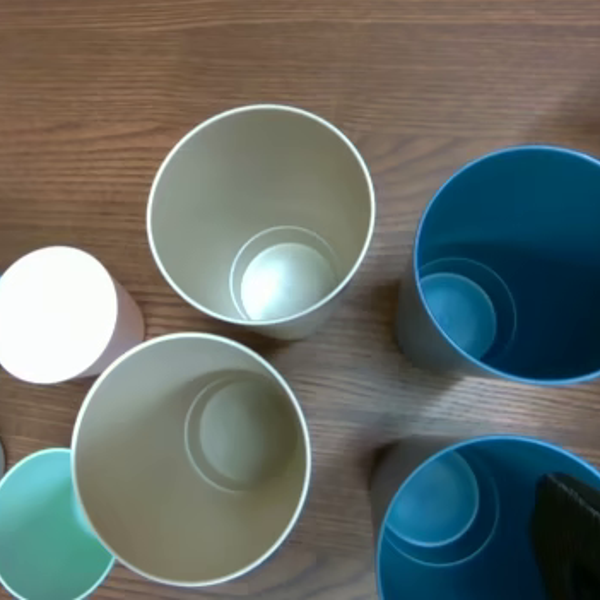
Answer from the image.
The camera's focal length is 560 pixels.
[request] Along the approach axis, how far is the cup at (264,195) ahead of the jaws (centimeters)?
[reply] 23.2
